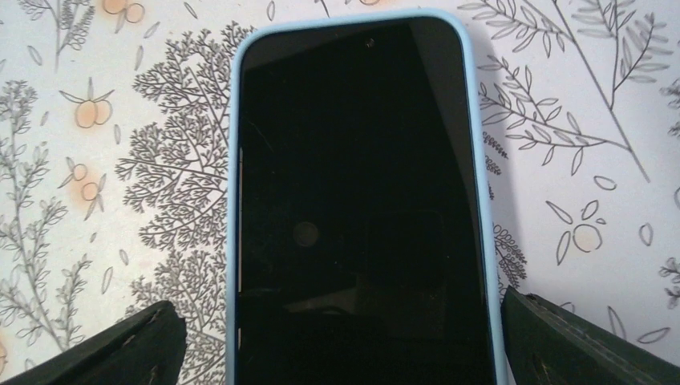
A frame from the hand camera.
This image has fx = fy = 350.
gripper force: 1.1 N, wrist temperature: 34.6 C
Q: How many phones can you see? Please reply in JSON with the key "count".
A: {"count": 1}
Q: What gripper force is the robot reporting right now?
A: 1.1 N
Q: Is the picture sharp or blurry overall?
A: It's a little soft, but the main details are still clear.
Q: How far does the phone at (357, 200) sit from the gripper fingertips? Tell me briefly.
A: About 1.3 in from the phone at (357, 200).
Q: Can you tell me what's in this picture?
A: A dark-screened phone with a light blue edge lies on a pale surface printed with plants and small orange fruits, with dark gripper fingers on either side of it.
